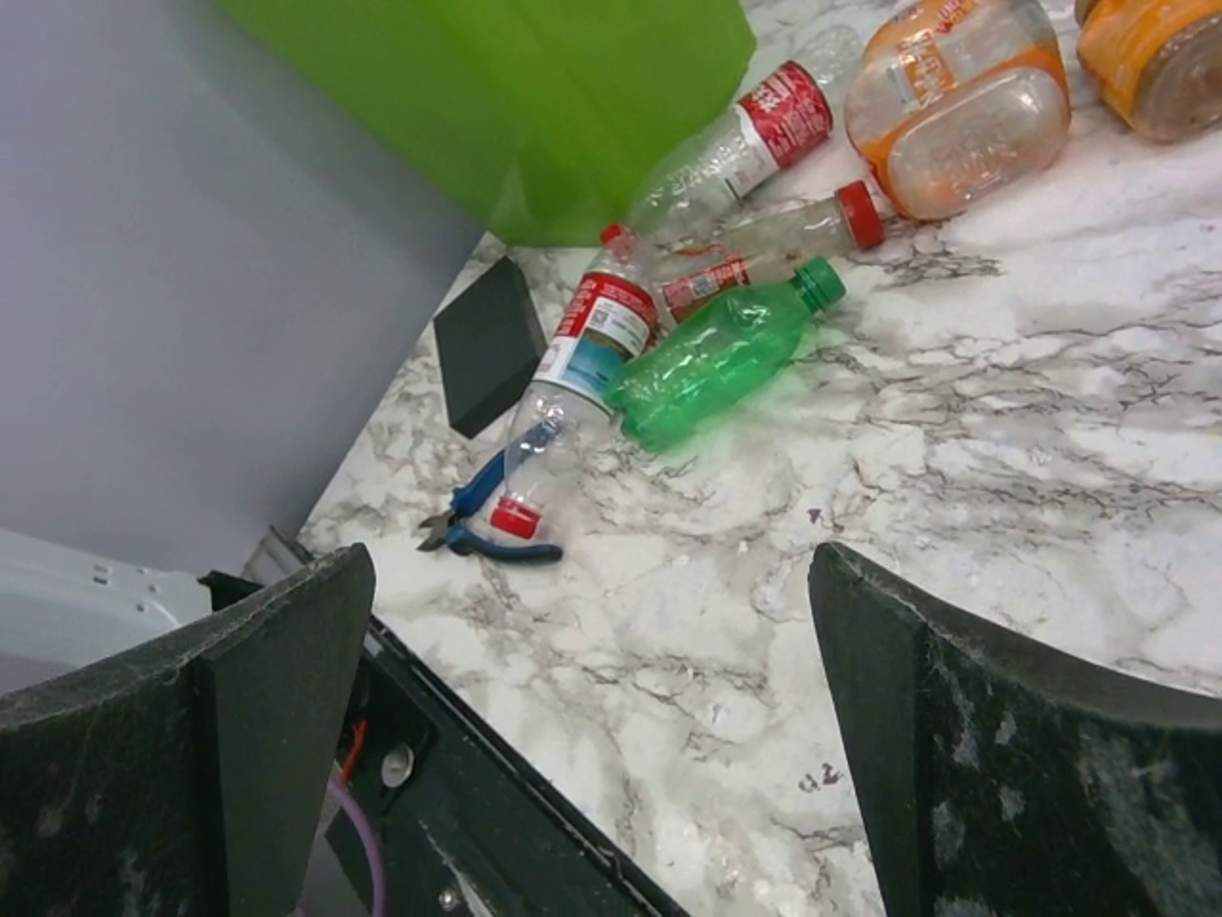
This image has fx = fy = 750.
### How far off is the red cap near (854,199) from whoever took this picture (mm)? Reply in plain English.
In camera coordinates, the red cap near (854,199) has a depth of 453 mm.

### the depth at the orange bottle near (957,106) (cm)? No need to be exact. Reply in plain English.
The orange bottle near (957,106) has a depth from the camera of 40 cm.

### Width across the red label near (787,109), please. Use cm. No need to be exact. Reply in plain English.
The width of the red label near (787,109) is 5 cm.

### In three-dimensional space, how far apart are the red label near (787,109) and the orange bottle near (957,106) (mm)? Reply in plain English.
The distance separating the red label near (787,109) and the orange bottle near (957,106) is roughly 143 mm.

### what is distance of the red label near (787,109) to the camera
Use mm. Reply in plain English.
From where the picture was taken, the red label near (787,109) is about 519 mm away.

